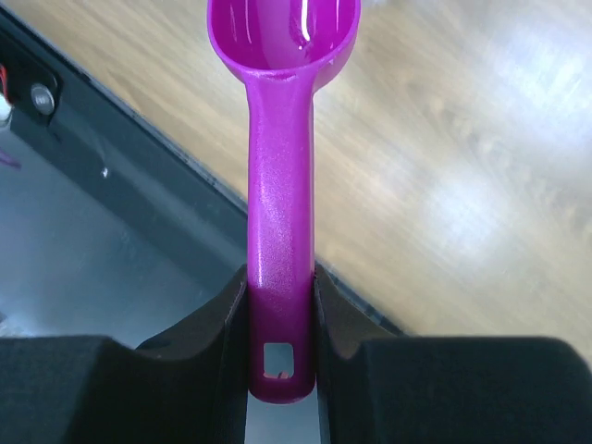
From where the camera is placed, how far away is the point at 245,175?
37.3 centimetres

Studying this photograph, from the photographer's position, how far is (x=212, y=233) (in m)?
0.418

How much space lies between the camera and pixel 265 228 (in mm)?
119

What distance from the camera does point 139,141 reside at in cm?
39.7

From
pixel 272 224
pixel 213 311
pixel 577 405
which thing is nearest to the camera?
pixel 577 405

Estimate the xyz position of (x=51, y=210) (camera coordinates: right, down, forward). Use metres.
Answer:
(-0.333, -0.018, 0.483)

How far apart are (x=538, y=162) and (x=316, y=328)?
0.269 meters

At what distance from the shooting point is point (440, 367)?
3.2 cm

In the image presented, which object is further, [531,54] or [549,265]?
[549,265]

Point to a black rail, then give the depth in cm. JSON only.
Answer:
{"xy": [120, 175], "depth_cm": 42.2}

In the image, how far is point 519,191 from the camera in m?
0.300

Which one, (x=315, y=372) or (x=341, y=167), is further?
(x=341, y=167)

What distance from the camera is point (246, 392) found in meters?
0.111

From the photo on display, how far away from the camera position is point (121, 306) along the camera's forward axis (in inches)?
20.63

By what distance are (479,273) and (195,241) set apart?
0.307 meters

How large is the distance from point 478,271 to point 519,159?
109 millimetres

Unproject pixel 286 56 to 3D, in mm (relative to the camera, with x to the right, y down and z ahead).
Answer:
(-5, -75, 162)

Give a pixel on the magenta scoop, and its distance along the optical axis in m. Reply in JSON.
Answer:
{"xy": [281, 186], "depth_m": 0.121}

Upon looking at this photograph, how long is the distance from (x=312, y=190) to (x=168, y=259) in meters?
0.373
